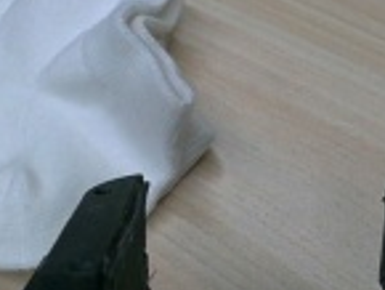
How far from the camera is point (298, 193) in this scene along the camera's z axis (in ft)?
0.455

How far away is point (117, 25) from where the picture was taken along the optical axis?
0.136 m

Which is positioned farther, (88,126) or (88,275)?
(88,126)

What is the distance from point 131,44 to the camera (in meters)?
0.132

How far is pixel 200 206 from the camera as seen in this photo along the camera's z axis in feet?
0.460

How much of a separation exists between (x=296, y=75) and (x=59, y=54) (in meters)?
0.064

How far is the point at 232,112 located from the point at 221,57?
21mm

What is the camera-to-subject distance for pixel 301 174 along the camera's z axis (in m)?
0.141

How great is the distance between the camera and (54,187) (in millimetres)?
130

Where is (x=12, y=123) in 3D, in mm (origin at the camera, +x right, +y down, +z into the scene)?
(-47, -5, 152)

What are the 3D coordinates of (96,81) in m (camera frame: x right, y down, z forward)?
(-0.023, -0.015, 0.141)

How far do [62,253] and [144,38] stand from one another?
0.244ft

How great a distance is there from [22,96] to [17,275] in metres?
0.050

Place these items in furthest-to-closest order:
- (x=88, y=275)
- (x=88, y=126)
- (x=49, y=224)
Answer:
(x=88, y=126), (x=49, y=224), (x=88, y=275)

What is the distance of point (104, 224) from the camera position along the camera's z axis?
0.080 metres

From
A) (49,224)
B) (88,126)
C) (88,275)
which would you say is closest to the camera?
(88,275)

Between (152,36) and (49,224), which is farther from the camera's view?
(152,36)

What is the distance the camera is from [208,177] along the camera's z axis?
0.475 ft

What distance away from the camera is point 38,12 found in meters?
0.165

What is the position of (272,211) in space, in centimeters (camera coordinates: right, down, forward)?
(1.9, 1.6, 13.6)

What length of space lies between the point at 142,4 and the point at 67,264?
0.090 meters

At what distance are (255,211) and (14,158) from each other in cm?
6.2
